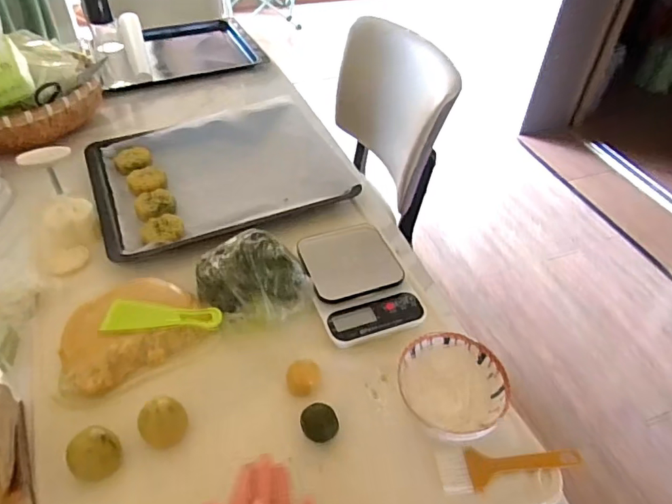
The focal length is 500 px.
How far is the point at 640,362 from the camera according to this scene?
59.62 inches

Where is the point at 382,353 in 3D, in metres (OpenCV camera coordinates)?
(0.056, 0.122, 0.614)

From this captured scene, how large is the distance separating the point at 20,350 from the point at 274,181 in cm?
43.7

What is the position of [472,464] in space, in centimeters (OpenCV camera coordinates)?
(13.8, 21.5, 52.3)

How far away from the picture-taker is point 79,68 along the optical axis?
894mm

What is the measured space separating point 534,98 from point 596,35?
1.102 ft

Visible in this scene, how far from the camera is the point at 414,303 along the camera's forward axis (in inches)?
25.63

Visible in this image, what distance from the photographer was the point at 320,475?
0.519m

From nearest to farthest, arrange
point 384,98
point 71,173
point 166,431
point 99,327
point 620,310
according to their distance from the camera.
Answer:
point 166,431, point 99,327, point 71,173, point 384,98, point 620,310

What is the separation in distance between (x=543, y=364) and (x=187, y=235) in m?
1.155

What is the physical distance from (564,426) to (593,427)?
2.94 inches

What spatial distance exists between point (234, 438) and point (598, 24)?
2.204m

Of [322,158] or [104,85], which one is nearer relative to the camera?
[322,158]

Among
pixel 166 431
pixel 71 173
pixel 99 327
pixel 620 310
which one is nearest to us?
pixel 166 431

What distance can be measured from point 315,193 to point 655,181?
185.3 centimetres

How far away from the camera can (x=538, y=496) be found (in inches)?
20.33

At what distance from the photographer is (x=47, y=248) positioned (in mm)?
729

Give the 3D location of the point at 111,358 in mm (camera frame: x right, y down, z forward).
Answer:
(-255, 120, 573)

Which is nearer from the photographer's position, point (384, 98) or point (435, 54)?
point (435, 54)

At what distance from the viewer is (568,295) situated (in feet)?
5.514

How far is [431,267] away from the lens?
174.3 centimetres

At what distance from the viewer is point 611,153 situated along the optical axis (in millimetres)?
2170

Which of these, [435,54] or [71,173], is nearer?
[71,173]
